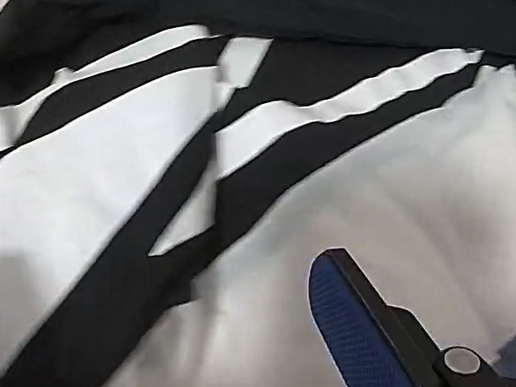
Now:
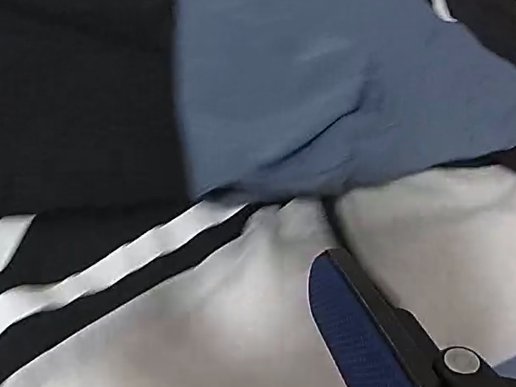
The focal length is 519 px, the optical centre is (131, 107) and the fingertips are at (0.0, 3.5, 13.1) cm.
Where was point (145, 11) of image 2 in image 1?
out of view
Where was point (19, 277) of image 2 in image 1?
[270, 93]
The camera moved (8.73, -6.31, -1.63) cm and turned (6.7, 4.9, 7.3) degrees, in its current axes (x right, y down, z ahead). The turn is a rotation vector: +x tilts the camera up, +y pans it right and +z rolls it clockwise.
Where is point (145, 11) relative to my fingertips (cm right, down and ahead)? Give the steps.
Match in image 1: out of view, so can't triangulate
Depth by eye ~ 33.9 cm
Right of the camera ~ 1.0 cm
Down from the camera ~ -6.4 cm
Offset = (right, down, depth) - fingertips = (1.0, -6.4, 33.9) - (0.0, 3.5, 13.1) = (1.0, -9.9, 20.8) cm
Between the fingers? no
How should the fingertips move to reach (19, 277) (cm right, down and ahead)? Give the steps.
Match in image 1: (270, 93)
Lens distortion: large, but it mostly cancels out here
With the camera's turn undone = (270, 93) rotated by (-6.7, -4.9, -7.3) degrees = (225, 139)
Disparity in x = 225 - 19 = 206 px
Pixels from centre = 225 - 131 = 94 px
Depth = (focal length * move right - pixels from centre * move ahead) / disparity = (519 * 8.73 - 94 * (-1.63)) / 206 = (4530.87 - (-153.22)) / 206 = 4684.09 / 206 = 22.7 cm
Right of the camera ~ -5.2 cm
Down from the camera ~ 7.9 cm
Offset = (right, down, depth) - fingertips = (-5.2, 7.9, 22.7) - (0.0, 3.5, 13.1) = (-5.2, 4.4, 9.6) cm
Between the fingers? no
